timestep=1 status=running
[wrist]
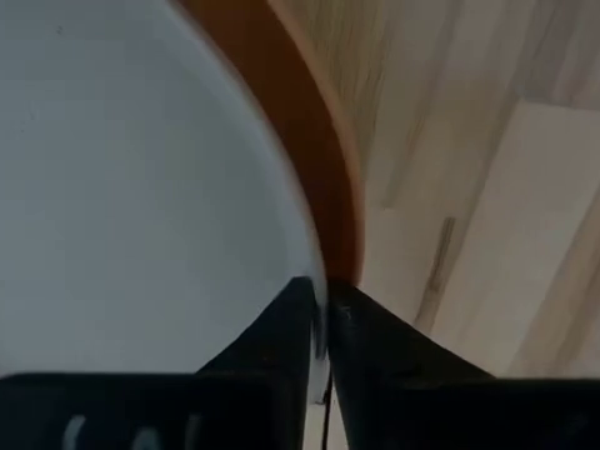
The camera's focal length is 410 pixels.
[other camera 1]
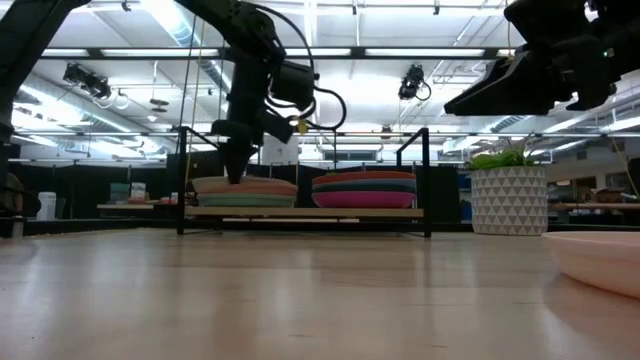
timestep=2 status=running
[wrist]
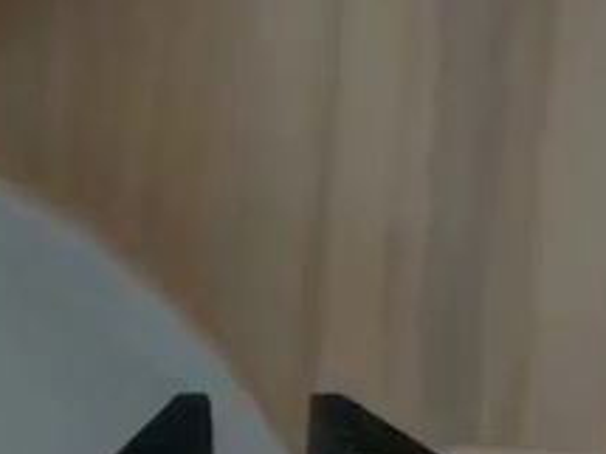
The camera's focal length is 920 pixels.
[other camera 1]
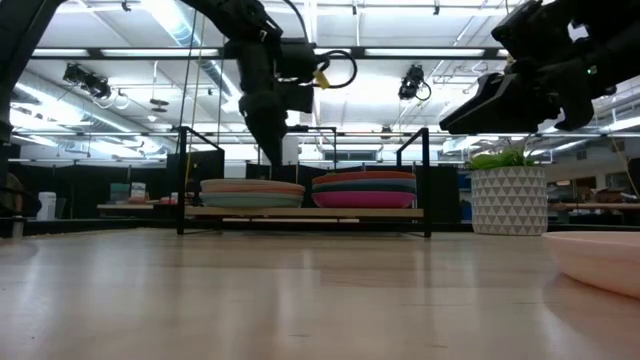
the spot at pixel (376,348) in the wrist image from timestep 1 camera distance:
6.9 centimetres
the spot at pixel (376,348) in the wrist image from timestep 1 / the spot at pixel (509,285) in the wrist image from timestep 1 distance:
13.8 centimetres
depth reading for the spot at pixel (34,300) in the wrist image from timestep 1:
16.4 centimetres
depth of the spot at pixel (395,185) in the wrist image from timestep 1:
16.5 centimetres
